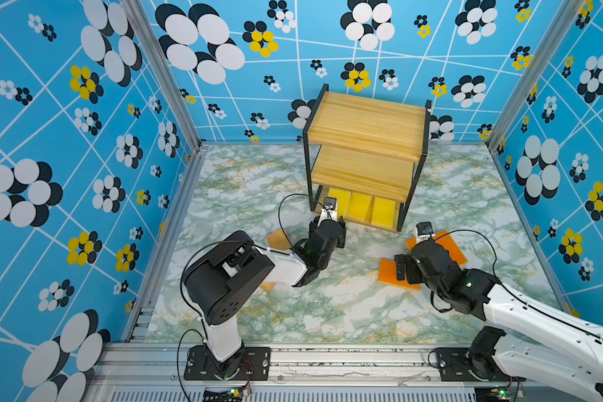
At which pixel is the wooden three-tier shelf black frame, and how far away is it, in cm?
(354, 144), 75.2 cm
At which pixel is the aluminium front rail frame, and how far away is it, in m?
(300, 379), 0.738 m
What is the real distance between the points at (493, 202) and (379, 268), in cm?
47.5
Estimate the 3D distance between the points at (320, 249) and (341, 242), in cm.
5.8
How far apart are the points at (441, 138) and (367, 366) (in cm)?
86.9
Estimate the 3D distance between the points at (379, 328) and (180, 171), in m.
0.88
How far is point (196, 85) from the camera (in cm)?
106.8
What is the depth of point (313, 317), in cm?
82.7
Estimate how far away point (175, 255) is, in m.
0.94
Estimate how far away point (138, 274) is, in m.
0.91
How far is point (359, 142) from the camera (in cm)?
75.7
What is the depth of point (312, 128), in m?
0.78
